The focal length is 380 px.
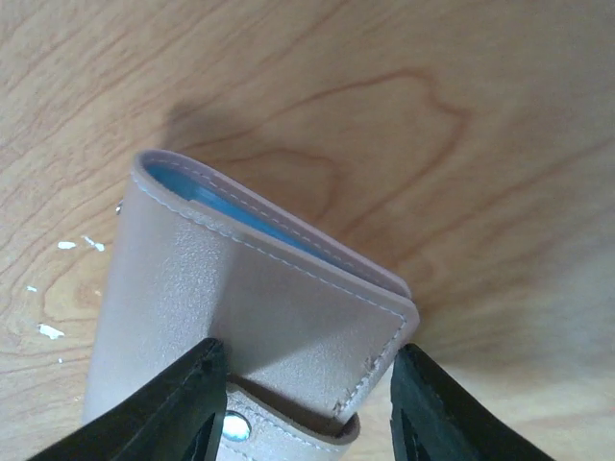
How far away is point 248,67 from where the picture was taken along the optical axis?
0.277 ft

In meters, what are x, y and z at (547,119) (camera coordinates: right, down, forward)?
(0.045, -0.021, 0.070)

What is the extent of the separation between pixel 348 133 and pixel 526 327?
61 millimetres

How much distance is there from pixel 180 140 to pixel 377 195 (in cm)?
5.2

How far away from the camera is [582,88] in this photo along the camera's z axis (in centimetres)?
6.7

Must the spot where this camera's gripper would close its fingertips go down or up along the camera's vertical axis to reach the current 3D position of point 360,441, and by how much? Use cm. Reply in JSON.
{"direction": "down", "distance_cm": 3.4}

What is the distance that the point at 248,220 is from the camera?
0.09 m

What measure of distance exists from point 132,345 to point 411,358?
7.1cm

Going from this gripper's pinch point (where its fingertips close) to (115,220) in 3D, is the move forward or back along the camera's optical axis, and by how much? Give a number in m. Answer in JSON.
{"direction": "forward", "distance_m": 0.019}

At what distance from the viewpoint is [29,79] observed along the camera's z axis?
0.10 meters

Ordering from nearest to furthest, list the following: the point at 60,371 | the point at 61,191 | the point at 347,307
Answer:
the point at 347,307, the point at 61,191, the point at 60,371

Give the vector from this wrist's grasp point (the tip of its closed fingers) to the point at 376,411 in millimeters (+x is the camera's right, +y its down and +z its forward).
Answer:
(19, 21, 14)

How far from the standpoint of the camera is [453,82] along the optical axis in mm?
73

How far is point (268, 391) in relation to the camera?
93 millimetres

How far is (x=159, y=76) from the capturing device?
0.302 feet

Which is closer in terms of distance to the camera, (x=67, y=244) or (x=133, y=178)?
(x=133, y=178)

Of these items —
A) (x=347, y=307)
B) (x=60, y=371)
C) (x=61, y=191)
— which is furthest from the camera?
(x=60, y=371)

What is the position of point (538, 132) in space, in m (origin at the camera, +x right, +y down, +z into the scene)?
(0.044, -0.019, 0.071)

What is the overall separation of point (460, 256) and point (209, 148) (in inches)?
2.61

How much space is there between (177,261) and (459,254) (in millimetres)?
65

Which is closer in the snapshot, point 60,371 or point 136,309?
point 136,309

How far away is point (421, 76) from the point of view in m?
0.07

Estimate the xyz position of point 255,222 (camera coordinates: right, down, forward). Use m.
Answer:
(-0.012, -0.001, 0.089)

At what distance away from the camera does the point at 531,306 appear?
84mm

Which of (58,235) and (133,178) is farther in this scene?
(58,235)

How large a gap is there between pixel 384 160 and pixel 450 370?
0.06 meters

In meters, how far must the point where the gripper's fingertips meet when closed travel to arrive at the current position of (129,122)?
0.08
